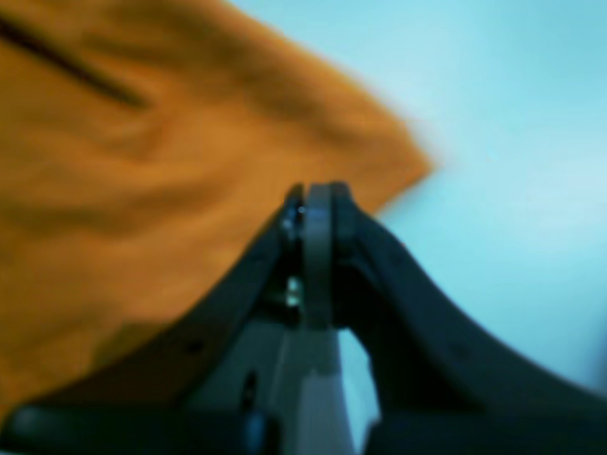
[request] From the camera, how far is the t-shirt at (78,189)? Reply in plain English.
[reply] The estimated depth of the t-shirt at (78,189) from the camera is 15.1 cm.
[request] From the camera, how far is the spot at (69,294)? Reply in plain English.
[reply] The estimated depth of the spot at (69,294) from the camera is 14.7 cm.
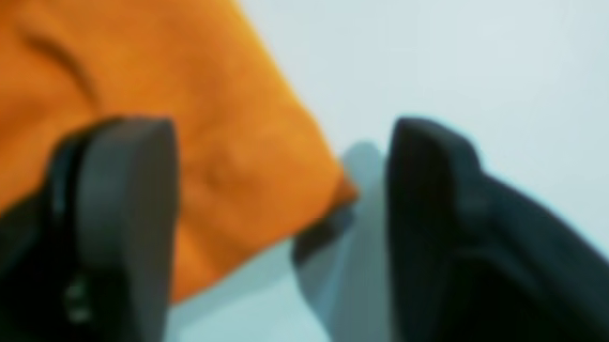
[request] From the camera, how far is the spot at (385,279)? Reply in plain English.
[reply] The estimated depth of the spot at (385,279) from the camera is 12.1 cm.
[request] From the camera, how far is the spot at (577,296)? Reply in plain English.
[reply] The estimated depth of the spot at (577,296) from the camera is 6.5 cm.
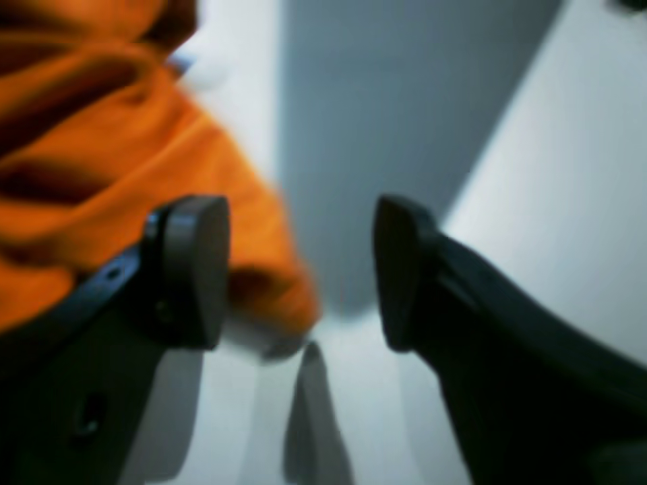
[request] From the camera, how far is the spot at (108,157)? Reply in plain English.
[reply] The estimated depth of the spot at (108,157) from the camera is 12.3 cm.
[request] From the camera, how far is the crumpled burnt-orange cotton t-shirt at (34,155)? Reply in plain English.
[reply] The estimated depth of the crumpled burnt-orange cotton t-shirt at (34,155) from the camera is 12.2 cm.
